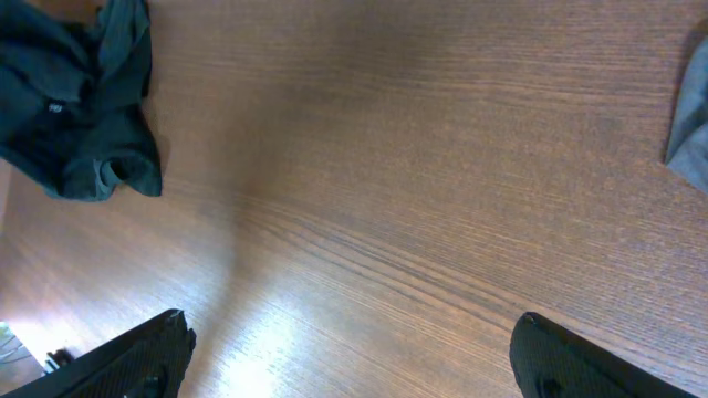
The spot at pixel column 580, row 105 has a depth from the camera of 25.1 centimeters.
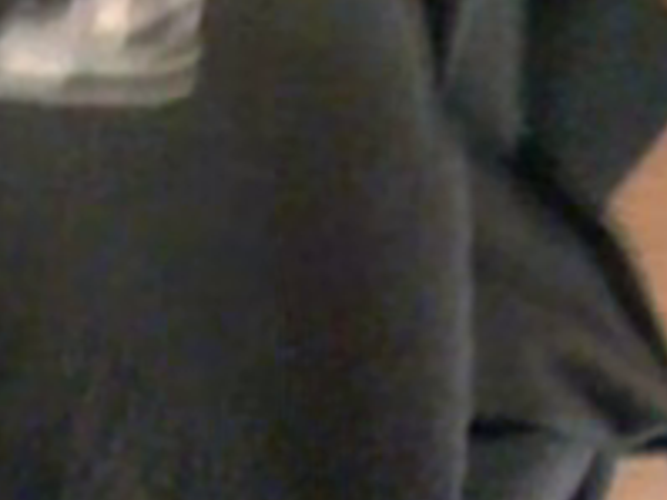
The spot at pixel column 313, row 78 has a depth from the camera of 31.0 centimeters.
